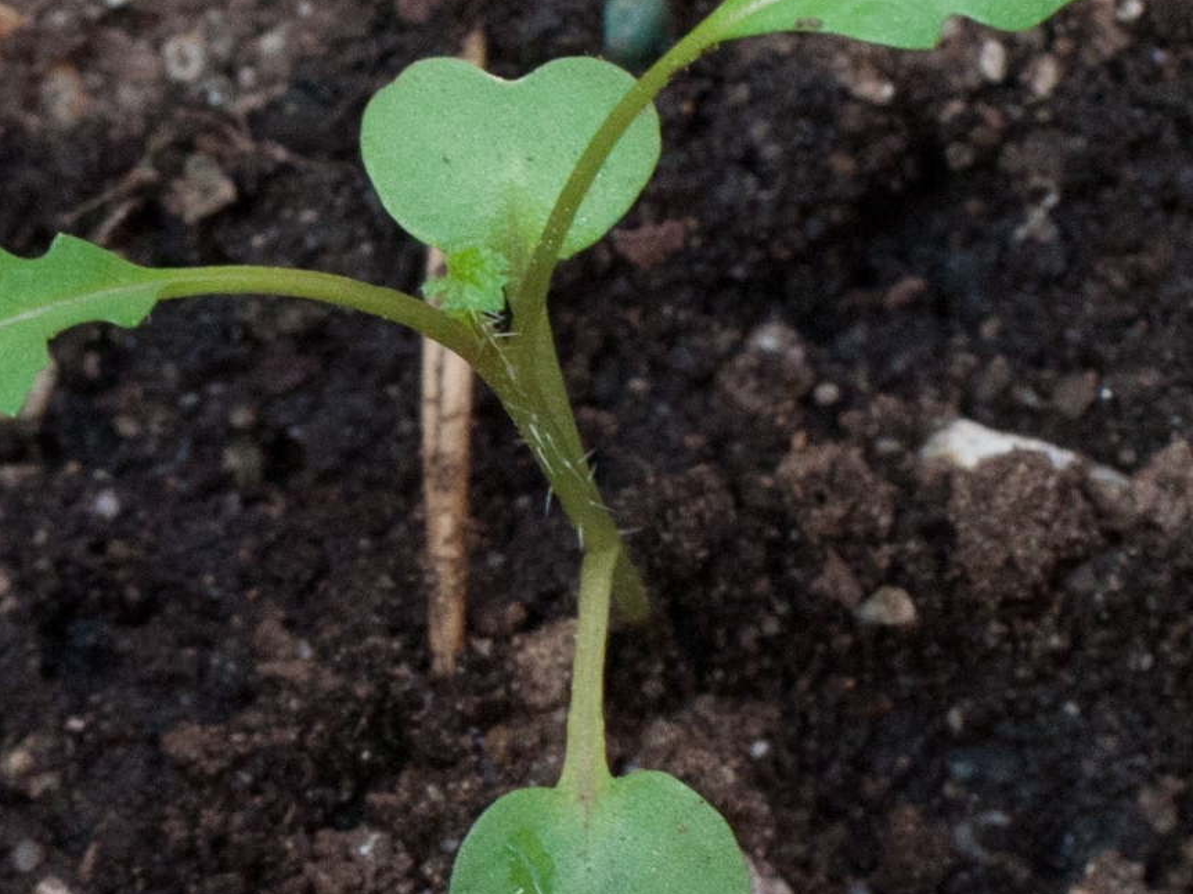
End to end, the wood chip at pixel <446, 469> spans about 3.3 centimetres.
The longest side of the white stone at pixel <997, 444> is approximately 1.1 centimetres.
